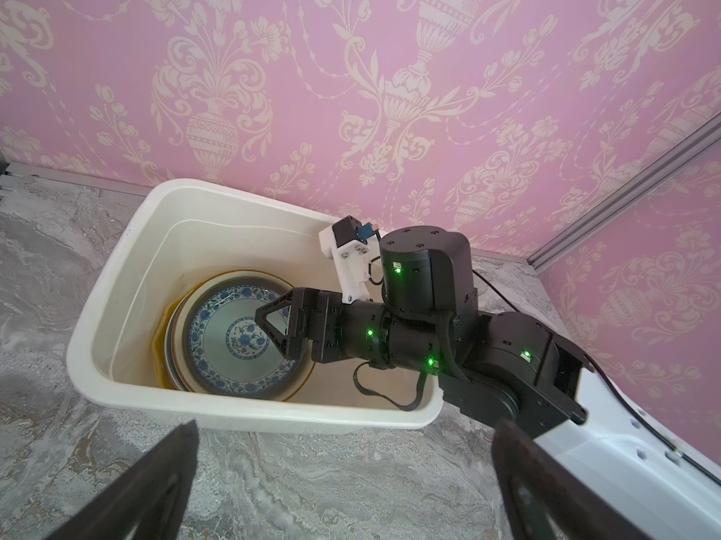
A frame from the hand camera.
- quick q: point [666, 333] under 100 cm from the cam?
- yes
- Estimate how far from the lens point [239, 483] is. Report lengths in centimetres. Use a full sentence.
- Point [239, 483] appears at a camera distance of 35.2 cm.
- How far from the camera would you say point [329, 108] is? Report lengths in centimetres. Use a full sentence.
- The camera's distance to point [329, 108] comes out to 48.1 cm.
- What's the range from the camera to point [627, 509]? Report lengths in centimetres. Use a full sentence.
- The depth of point [627, 509] is 20.4 cm.
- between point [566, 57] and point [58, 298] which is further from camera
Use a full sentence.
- Ranking point [566, 57] and point [58, 298] by depth, the farther comes out as point [566, 57].
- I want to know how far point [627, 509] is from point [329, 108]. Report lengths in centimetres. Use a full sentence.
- A straight line from point [627, 509] to point [329, 108] would be 52.2 cm long.
